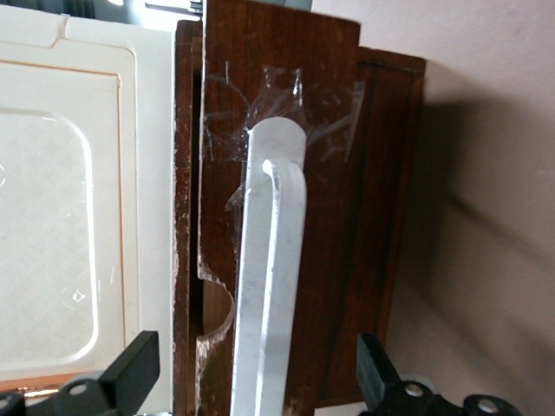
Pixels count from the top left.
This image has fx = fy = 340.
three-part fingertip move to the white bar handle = right by 0.008 m, up by 0.019 m, back by 0.003 m
